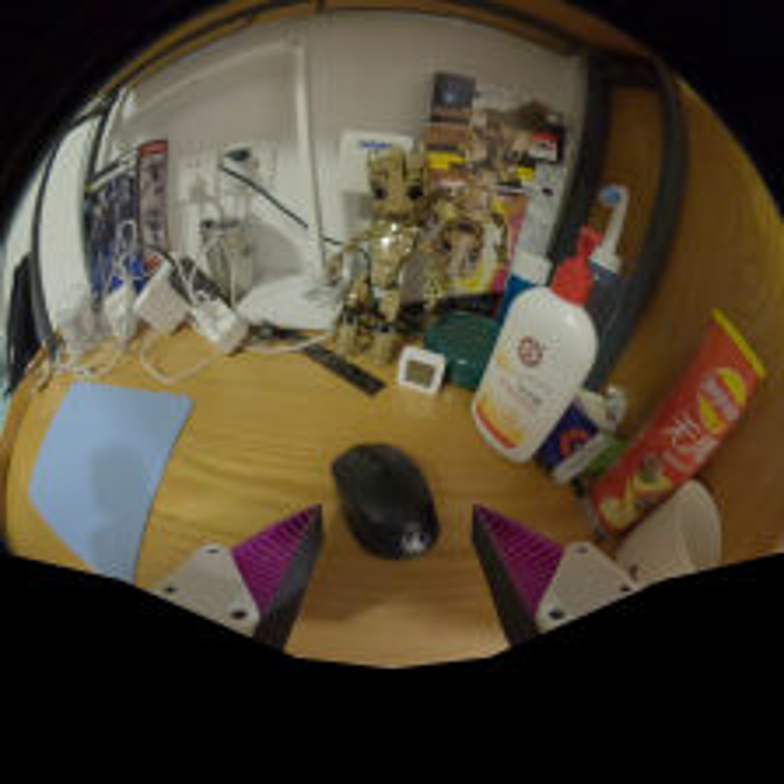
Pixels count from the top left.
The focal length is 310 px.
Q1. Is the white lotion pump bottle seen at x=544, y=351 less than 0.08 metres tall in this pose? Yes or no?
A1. no

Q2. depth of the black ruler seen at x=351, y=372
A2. 0.326 metres

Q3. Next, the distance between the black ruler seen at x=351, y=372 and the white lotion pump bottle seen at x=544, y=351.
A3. 0.200 metres

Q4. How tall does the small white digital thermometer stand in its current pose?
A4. 0.043 metres

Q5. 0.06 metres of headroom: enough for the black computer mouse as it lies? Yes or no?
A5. yes

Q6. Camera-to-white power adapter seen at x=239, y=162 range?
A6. 0.299 metres

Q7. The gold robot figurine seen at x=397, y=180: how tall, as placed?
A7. 0.219 metres

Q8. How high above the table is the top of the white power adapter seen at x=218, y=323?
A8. 0.057 metres

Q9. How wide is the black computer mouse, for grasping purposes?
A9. 0.059 metres

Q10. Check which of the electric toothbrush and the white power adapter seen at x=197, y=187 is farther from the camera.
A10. the white power adapter

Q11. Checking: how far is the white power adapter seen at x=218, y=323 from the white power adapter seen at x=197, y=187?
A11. 0.257 metres

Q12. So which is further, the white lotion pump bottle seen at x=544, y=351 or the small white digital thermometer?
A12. the small white digital thermometer

